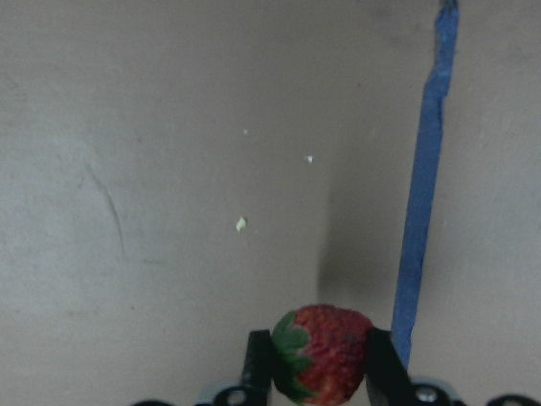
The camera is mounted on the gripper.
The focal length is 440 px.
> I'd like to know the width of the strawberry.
0.029 metres.
